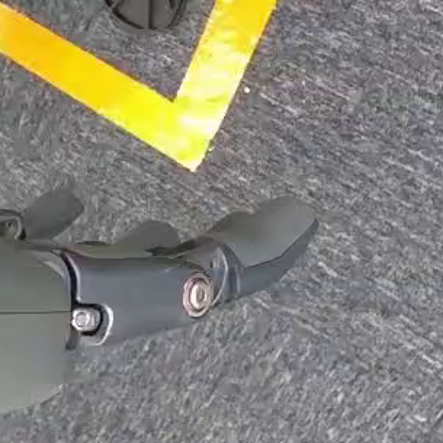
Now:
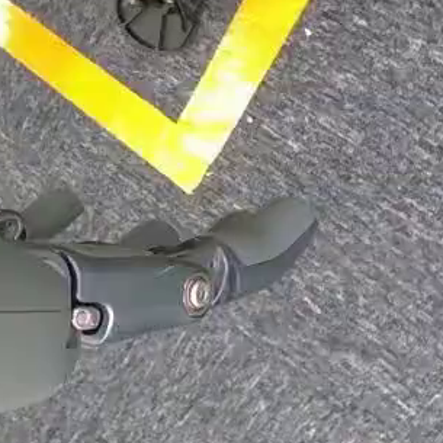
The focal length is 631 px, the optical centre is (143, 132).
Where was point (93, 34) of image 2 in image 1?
[82, 22]
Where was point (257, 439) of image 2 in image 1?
[286, 411]
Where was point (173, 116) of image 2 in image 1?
[170, 95]
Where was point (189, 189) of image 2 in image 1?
[193, 167]
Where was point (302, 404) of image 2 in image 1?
[327, 370]
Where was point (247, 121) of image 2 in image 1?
[244, 91]
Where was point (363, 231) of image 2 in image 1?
[372, 188]
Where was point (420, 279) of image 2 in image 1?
[433, 230]
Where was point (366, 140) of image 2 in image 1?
[366, 96]
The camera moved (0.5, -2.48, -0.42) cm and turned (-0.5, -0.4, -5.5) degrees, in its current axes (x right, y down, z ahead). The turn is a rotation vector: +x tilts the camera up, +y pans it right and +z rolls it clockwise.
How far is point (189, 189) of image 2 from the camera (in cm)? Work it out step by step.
Match in image 1: (193, 167)
Lens distortion: small
With the camera's turn undone = (193, 167) rotated by (0.5, 0.4, 5.5) degrees = (194, 166)
Shift in y = 166 - 189 = -23 px
Pixels from centre = 166 - 132 = 34 px
Depth = (focal length * move down - pixels from centre * move ahead) / shift = (631 * (-2.48) - 34 * (-0.42)) / (-23) = (-1564.88 - (-14.28)) / (-23) = -1550.6 / (-23) = 67.4 cm
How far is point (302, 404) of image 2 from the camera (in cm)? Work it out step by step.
Match in image 1: (327, 370)
Lens distortion: small
With the camera's turn undone = (327, 370) rotated by (0.5, 0.4, 5.5) degrees = (308, 381)
Shift in y = 381 - 404 = -23 px
Pixels from centre = 381 - 132 = 249 px
Depth = (focal length * move down - pixels from centre * move ahead) / shift = (631 * (-2.48) - 249 * (-0.42)) / (-23) = (-1564.88 - (-104.58)) / (-23) = -1460.3 / (-23) = 63.5 cm
